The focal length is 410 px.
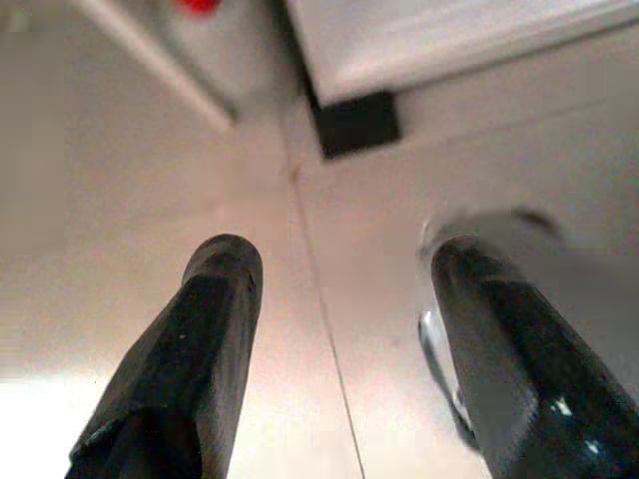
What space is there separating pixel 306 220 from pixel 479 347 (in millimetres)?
530

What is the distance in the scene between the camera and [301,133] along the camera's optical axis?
0.606 m

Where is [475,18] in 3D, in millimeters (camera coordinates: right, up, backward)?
(191, 283, -508)

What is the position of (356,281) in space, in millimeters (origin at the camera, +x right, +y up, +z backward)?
(45, -59, -578)

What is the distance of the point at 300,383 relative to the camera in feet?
1.875

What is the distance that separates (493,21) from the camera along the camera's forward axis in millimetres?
506

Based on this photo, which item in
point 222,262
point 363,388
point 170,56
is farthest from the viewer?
point 363,388

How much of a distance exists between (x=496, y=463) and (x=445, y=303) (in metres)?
0.035

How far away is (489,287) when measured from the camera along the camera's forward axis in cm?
7.4

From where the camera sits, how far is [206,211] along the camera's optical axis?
625mm

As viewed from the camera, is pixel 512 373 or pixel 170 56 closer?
pixel 512 373

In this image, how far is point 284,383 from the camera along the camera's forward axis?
575mm

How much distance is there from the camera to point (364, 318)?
22.37 inches

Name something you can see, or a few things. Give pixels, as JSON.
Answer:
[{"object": "floor tiles", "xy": [120, 200]}]

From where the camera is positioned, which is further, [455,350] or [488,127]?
[488,127]

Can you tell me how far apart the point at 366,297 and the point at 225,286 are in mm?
507

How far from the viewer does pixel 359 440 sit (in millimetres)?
548

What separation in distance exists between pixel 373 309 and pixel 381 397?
0.389ft
